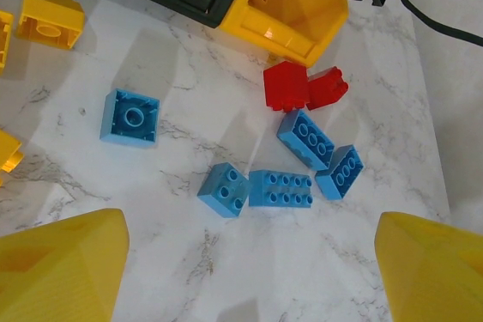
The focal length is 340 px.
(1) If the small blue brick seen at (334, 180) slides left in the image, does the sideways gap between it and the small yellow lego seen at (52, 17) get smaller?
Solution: Yes
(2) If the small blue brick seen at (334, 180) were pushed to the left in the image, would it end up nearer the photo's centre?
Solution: Yes
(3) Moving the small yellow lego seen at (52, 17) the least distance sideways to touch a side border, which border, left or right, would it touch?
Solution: Left
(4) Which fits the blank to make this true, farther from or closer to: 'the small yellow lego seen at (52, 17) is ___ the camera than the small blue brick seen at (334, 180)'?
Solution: Closer to
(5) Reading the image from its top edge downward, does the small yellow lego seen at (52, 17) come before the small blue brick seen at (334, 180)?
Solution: Yes
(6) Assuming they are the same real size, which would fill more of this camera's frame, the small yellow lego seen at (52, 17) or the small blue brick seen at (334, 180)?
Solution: The small yellow lego
